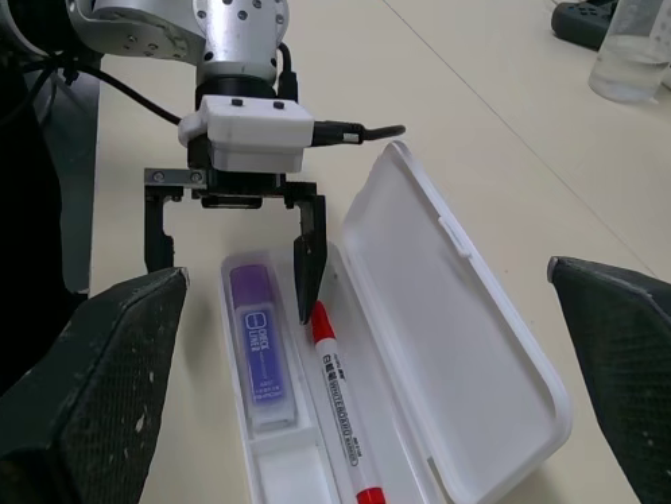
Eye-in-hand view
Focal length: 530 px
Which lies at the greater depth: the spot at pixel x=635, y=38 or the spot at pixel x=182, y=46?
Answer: the spot at pixel x=635, y=38
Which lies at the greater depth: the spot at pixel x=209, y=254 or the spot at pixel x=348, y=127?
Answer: the spot at pixel x=209, y=254
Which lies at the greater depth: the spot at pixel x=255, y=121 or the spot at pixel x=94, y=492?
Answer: the spot at pixel x=255, y=121
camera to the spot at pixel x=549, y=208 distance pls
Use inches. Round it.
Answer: 17 in
